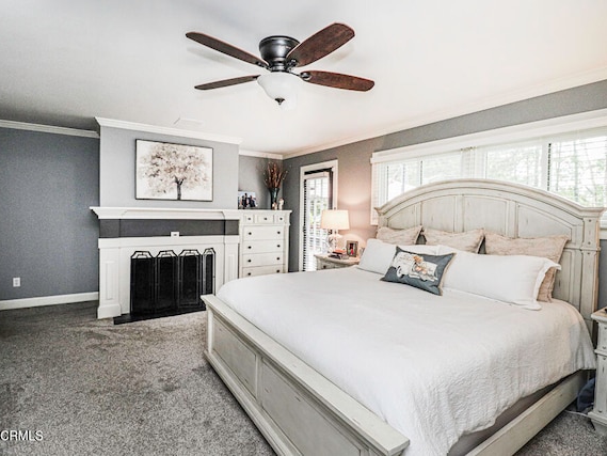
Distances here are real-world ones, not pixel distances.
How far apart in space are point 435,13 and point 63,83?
2981mm

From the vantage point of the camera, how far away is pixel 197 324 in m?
3.90

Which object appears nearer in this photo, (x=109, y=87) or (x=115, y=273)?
(x=109, y=87)

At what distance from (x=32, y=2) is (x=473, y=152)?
141 inches

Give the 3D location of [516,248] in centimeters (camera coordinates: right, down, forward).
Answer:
(170, 16, 279)

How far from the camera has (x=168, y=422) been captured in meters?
2.09

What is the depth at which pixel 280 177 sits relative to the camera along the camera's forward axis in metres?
6.01

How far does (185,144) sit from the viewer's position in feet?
15.3

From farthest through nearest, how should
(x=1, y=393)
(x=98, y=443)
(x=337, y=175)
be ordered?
(x=337, y=175), (x=1, y=393), (x=98, y=443)

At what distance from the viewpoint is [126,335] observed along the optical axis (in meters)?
3.47

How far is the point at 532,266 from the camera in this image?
7.91 ft

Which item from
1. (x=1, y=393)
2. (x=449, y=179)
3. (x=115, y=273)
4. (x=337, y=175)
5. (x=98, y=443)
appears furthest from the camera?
(x=337, y=175)

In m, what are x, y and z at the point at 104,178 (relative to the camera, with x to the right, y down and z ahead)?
(-2.46, -0.60, 4.07)

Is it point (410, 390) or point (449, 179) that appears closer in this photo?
point (410, 390)

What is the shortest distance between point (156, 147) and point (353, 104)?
2643mm

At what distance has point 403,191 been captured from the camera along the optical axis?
162 inches

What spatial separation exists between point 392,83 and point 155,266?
11.6 feet

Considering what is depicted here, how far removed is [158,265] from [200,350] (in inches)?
67.4

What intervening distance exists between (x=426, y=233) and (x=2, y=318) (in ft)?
16.1

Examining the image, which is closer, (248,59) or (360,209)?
(248,59)

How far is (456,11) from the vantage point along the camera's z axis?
6.16ft

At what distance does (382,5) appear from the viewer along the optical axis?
1827mm

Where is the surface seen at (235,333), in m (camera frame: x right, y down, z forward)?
(-0.48, 0.74, 2.37)
